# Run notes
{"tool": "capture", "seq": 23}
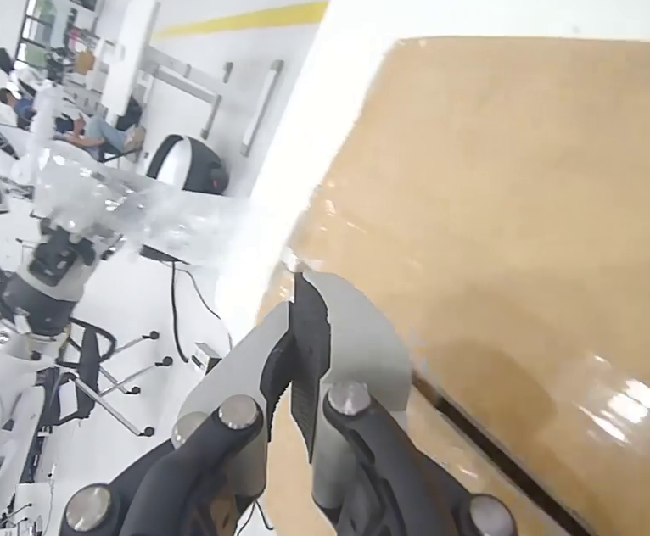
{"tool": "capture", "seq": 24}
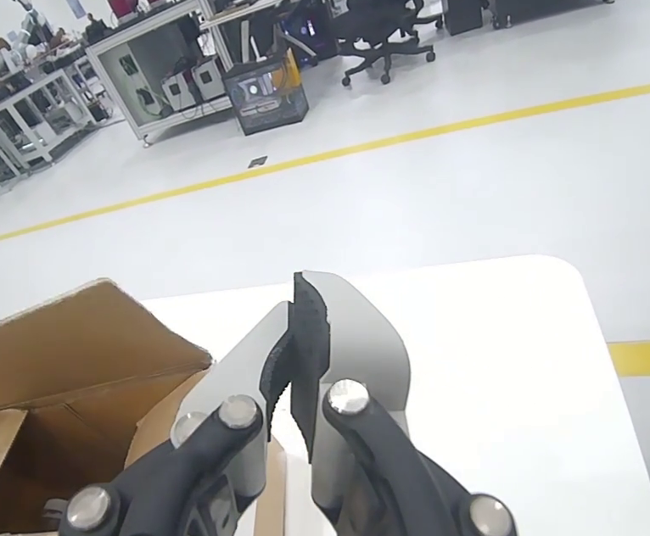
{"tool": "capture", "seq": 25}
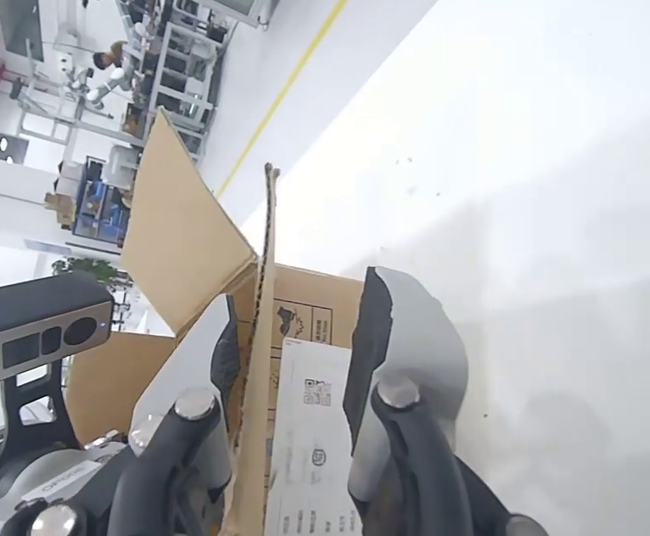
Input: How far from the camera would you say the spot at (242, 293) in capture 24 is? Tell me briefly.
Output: I'd say 63.9cm.
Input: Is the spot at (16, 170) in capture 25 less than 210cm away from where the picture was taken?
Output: No
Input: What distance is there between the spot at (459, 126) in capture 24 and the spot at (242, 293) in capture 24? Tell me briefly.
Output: About 194.2cm, straight-line.
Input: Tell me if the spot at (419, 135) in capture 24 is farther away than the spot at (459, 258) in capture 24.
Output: Yes
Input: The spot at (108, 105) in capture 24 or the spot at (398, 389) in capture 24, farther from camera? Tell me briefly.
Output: The spot at (108, 105) in capture 24, I'd say.
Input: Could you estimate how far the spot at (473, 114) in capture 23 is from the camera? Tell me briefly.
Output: About 14.9cm.
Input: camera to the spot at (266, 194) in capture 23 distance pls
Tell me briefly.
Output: Around 61.0cm.
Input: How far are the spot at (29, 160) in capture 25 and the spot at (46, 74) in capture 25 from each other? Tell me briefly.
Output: It comes to 119.5cm.
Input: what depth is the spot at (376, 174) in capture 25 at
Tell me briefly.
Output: Around 45.7cm.
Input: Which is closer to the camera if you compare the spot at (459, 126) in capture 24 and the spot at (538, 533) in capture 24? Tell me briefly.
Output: That would be the spot at (538, 533) in capture 24.
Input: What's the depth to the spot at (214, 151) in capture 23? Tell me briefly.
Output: The spot at (214, 151) in capture 23 sits about 239.7cm away.
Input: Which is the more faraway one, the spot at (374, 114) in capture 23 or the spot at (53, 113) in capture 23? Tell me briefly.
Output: The spot at (53, 113) in capture 23, by depth.
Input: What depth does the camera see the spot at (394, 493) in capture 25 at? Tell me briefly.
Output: The depth is 7.3cm.
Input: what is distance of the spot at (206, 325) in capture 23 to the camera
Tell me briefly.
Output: 203.4cm from the camera.
